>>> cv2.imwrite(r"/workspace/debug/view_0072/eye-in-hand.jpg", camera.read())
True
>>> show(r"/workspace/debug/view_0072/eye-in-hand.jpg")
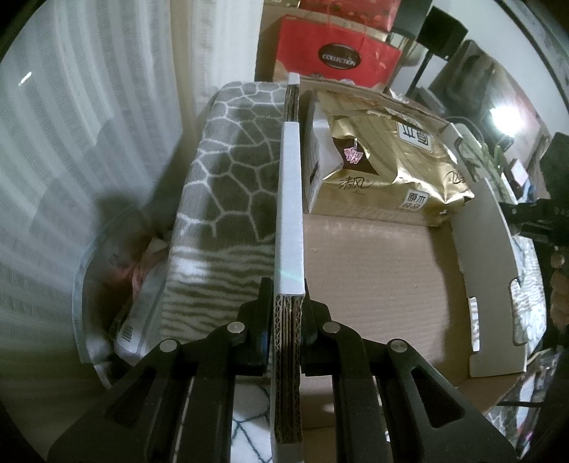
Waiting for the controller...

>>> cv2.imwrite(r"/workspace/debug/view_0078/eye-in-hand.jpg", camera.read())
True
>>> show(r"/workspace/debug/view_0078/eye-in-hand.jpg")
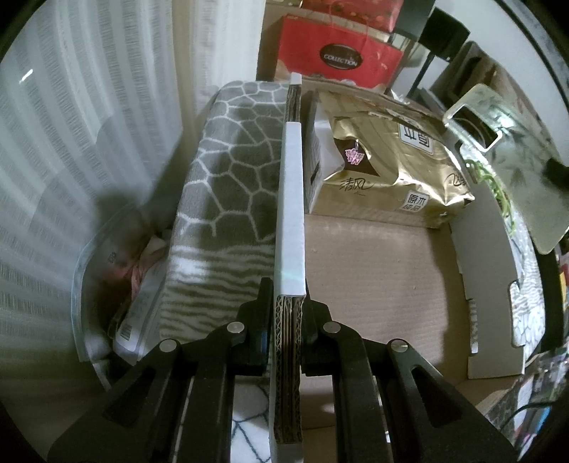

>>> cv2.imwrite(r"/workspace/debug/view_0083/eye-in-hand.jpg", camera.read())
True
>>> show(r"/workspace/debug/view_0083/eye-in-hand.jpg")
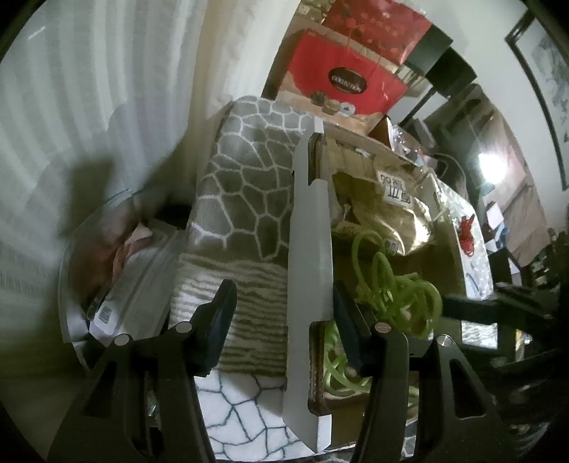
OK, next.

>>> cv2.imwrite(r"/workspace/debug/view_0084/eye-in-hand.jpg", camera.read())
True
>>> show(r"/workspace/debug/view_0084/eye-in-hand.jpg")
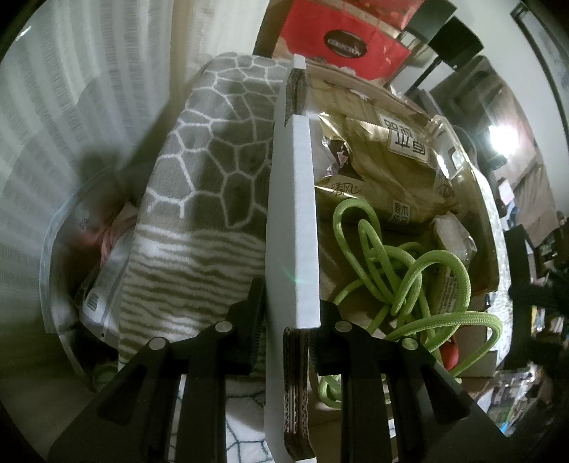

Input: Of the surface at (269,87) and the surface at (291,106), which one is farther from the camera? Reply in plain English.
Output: The surface at (269,87), by depth.
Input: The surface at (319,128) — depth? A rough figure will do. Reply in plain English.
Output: It's about 11 centimetres away.
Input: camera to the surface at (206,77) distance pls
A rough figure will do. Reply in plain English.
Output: 17 centimetres from the camera.
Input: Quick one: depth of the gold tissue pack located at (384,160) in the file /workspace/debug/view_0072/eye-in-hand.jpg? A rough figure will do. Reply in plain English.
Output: The gold tissue pack located at (384,160) in the file /workspace/debug/view_0072/eye-in-hand.jpg sits about 12 centimetres away.
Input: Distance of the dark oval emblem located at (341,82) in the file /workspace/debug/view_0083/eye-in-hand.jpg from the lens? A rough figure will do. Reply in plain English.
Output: Roughly 48 centimetres from the viewpoint.
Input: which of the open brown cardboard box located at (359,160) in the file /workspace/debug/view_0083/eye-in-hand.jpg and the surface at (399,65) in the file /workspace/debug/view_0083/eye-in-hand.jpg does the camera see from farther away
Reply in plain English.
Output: The surface at (399,65) in the file /workspace/debug/view_0083/eye-in-hand.jpg is the more distant one.
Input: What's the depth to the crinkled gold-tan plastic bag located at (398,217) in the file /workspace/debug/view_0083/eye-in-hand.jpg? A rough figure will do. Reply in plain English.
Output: It's about 17 centimetres away.
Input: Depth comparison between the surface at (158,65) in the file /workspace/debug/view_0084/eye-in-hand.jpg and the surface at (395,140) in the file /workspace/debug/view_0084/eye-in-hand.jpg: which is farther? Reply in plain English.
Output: That would be the surface at (158,65) in the file /workspace/debug/view_0084/eye-in-hand.jpg.
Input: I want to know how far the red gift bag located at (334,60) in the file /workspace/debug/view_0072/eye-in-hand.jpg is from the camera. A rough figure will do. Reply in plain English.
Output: About 43 centimetres.
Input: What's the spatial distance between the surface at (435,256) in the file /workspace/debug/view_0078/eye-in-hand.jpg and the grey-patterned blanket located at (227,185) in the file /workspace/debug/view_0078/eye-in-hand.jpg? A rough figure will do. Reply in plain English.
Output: Roughly 18 centimetres.
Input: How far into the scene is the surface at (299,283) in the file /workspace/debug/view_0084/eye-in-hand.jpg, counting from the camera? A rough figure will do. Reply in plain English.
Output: Close to 7 centimetres.
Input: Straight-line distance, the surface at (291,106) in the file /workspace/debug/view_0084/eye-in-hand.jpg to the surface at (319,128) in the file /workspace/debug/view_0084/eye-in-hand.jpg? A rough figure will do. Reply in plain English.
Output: ~2 centimetres
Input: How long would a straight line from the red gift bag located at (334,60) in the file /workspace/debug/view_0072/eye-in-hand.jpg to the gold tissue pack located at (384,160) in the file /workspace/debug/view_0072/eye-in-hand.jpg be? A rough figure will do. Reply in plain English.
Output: I'd say 51 centimetres.
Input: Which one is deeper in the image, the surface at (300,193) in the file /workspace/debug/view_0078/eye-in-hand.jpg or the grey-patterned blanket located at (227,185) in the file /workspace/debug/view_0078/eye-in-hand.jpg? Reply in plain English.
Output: The grey-patterned blanket located at (227,185) in the file /workspace/debug/view_0078/eye-in-hand.jpg is deeper.
